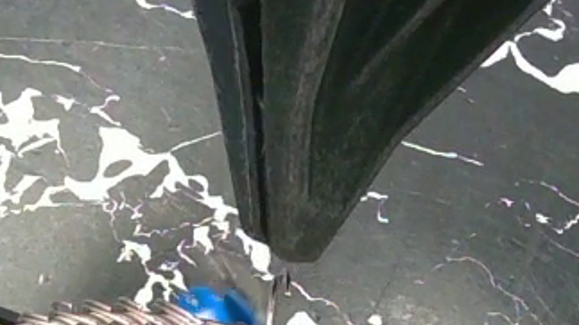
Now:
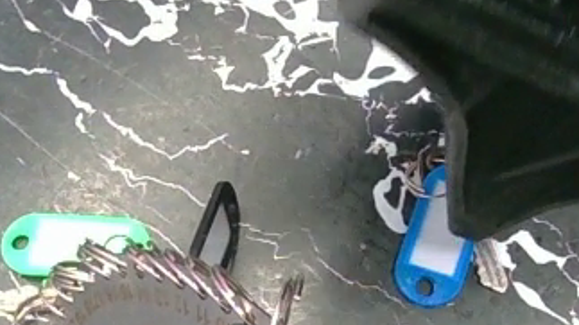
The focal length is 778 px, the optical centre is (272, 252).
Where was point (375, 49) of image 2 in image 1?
[107, 142]
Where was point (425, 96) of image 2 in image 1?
[170, 185]
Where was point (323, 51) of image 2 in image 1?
[48, 154]
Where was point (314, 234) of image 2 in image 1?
out of view
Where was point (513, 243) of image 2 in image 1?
out of view
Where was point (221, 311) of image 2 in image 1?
out of view
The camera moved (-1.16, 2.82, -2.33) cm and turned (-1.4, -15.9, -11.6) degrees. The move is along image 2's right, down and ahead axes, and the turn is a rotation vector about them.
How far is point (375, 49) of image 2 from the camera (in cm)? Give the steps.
Same point in image 1: (107, 142)
Lens distortion: small
With the camera's turn undone = (107, 142) rotated by (1.4, 15.9, 11.6) degrees = (351, 116)
Parallax in y = 116 - 49 = 67 px
Pixels from centre = 116 - 252 = -136 px
Depth = (focal length · move down - pixels from centre · move ahead) / parallax = (778 · 2.82 - (-136) · (-2.33)) / 67 = (2193.96 - 316.88) / 67 = 1877.08 / 67 = 28.0 cm
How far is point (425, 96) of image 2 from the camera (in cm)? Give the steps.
Same point in image 1: (170, 185)
Lens distortion: small
With the camera's turn undone = (170, 185) rotated by (1.4, 15.9, 11.6) degrees = (404, 168)
Parallax in y = 168 - 96 = 72 px
Pixels from centre = 168 - 252 = -84 px
Depth = (focal length · move down - pixels from centre · move ahead) / parallax = (778 · 2.82 - (-84) · (-2.33)) / 72 = (2193.96 - 195.72) / 72 = 1998.24 / 72 = 27.8 cm
